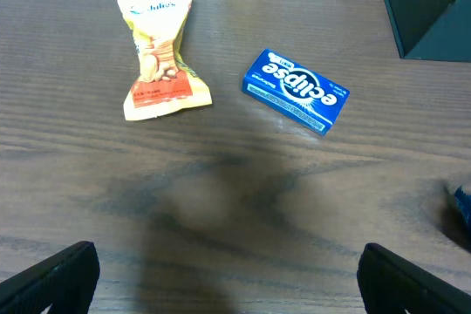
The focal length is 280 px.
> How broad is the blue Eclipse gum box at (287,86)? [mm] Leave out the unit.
38
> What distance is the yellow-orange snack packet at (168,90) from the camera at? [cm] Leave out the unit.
21.0
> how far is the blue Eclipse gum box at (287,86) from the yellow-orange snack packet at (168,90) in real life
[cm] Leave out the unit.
8.9
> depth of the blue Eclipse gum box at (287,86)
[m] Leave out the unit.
0.215
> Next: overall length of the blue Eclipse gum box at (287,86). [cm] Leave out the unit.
7.5
